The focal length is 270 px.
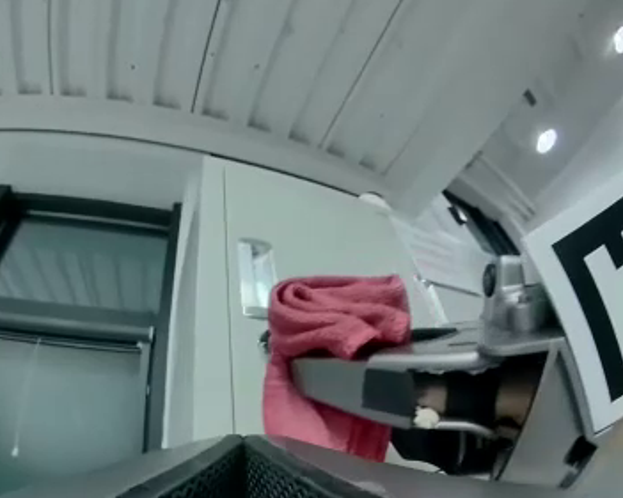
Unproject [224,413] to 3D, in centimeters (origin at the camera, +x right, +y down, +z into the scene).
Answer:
(-6.0, 12.2, 16.7)

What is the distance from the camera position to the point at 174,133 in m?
1.096

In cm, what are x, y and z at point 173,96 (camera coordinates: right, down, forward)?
(-62.6, -78.9, 116.6)

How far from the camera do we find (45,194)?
949 millimetres

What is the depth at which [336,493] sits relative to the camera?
5.7 centimetres

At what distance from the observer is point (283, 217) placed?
37.5 cm

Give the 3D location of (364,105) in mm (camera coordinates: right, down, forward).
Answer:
(309, -776, 1466)

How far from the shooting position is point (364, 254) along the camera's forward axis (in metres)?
0.413

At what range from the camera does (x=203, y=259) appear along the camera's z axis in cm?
25.9

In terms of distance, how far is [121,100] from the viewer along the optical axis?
1.077 meters

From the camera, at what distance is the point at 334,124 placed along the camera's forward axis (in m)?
1.516

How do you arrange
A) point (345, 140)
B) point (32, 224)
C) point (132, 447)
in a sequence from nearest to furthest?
point (132, 447)
point (32, 224)
point (345, 140)

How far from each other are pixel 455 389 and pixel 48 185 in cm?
160.8

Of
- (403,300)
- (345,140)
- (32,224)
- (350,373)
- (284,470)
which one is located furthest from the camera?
(345,140)

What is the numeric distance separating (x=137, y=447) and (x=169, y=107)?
4.946ft

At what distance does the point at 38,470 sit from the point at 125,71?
5.466ft

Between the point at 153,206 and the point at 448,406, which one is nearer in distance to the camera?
the point at 448,406

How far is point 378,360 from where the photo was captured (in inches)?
4.42

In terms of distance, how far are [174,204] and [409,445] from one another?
1396 millimetres

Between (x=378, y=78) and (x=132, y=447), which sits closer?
(x=132, y=447)

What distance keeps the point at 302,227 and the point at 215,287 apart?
0.564ft

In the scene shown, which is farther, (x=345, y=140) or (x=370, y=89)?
(x=345, y=140)

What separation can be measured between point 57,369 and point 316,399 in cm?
97.3
